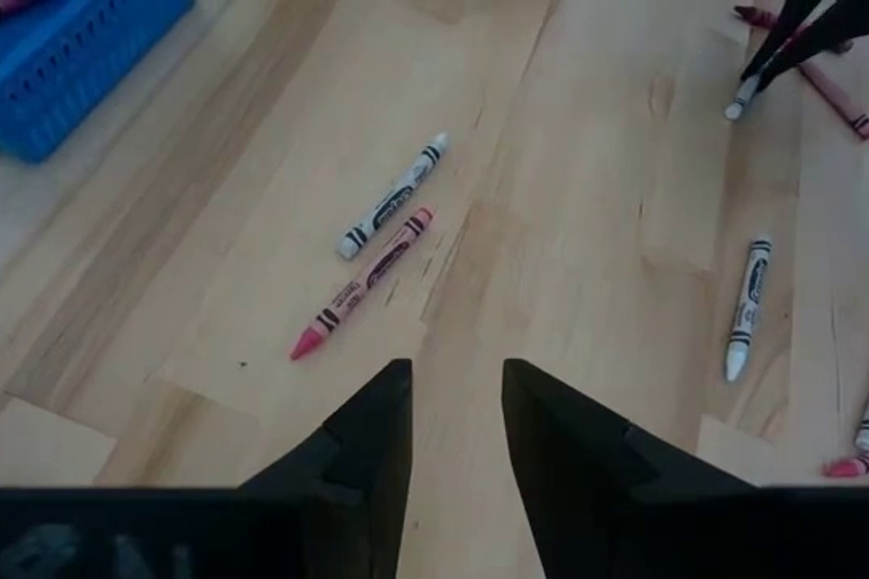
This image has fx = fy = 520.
In this gripper-camera view, which is farther from the fingertips: the blue basket at column 12, row 79 or the white crayon at column 358, row 235? -> the blue basket
The blue basket at column 12, row 79 stays where it is. Does the pink crayon at column 346, row 299 need to be moved left or right to reach it? -> left
To get to the pink crayon at column 346, row 299, does the blue basket at column 12, row 79 need to travel up or down in the frame? -> down
